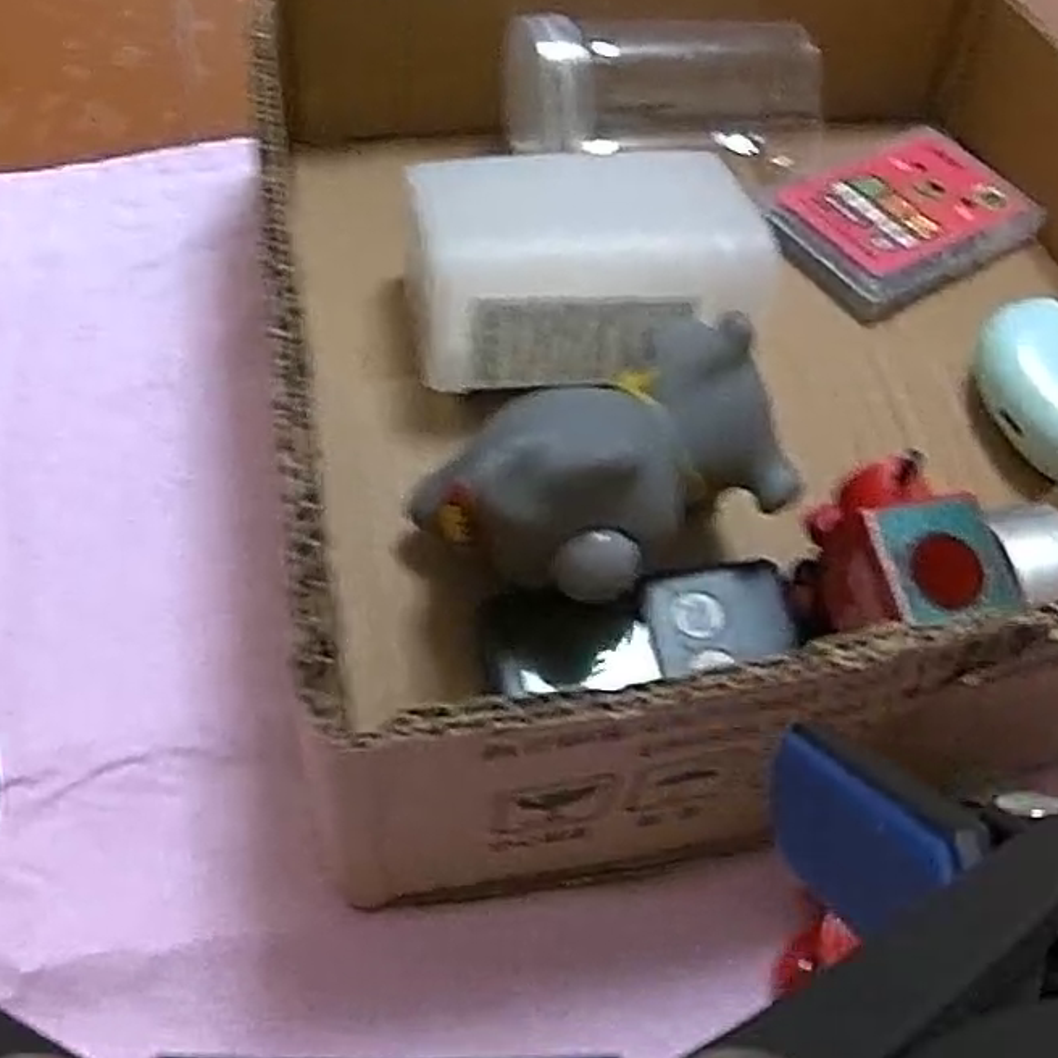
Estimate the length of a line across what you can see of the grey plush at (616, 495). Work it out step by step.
Physical size ≈ 4.0 cm
Edge pixels: (563, 387), (653, 569)
Size in pixels = sqrt((653 - 563)^2 + (569 - 387)^2) = 203 px
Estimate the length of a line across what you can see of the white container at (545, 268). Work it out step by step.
Physical size ≈ 8.6 cm
Edge pixels: (411, 279), (776, 253)
Size in pixels = sqrt((776 - 411)^2 + (279 - 253)^2) = 366 px
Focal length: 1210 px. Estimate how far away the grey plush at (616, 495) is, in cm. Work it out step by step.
Distance from the camera = focal length * physical size / size in pixels = 1210 * 4.0 / 203 = 23.8 cm
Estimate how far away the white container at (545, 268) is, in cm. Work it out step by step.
Distance from the camera = focal length * physical size / size in pixels = 1210 * 8.6 / 366 = 28.4 cm
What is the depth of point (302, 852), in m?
0.237
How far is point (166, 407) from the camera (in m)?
0.318
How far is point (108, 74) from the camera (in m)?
0.432
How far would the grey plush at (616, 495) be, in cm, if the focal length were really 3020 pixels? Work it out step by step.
Distance from the camera = focal length * physical size / size in pixels = 3020 * 4.0 / 203 = 59.5 cm
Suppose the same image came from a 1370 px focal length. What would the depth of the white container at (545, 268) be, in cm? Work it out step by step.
Distance from the camera = focal length * physical size / size in pixels = 1370 * 8.6 / 366 = 32.2 cm
